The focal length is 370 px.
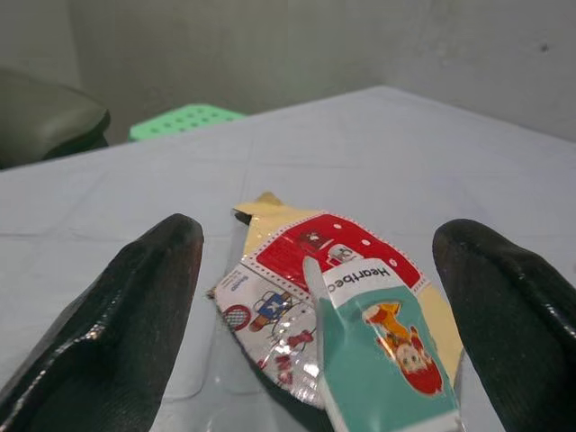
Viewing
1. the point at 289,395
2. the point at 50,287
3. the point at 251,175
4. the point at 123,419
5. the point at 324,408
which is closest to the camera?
the point at 123,419

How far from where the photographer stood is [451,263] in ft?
0.307

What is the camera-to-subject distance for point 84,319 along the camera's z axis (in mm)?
58

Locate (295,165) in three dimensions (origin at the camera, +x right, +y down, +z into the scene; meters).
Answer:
(0.010, -0.043, 0.350)

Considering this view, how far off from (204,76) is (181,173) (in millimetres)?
750

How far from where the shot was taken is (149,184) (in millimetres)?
284

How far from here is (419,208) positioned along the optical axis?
314 mm

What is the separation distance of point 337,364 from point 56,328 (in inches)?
4.35

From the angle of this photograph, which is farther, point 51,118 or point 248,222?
point 51,118

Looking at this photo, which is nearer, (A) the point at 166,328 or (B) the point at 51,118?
(A) the point at 166,328

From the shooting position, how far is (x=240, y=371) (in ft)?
0.544

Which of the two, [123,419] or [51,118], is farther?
[51,118]

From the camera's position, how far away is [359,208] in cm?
30.0

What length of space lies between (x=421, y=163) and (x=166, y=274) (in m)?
0.371

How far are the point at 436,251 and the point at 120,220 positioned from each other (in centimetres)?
20.7

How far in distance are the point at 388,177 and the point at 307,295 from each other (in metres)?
0.208

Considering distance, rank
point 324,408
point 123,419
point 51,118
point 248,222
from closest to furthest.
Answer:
point 123,419
point 324,408
point 248,222
point 51,118

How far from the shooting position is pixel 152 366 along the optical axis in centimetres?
7.0

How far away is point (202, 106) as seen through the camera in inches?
33.54

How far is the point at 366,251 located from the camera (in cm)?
21.3

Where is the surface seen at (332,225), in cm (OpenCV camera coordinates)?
(3.0, 0.9, 23.2)

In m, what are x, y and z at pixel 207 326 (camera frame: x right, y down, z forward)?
(-0.039, 0.058, 0.183)

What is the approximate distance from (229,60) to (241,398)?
35.03 inches
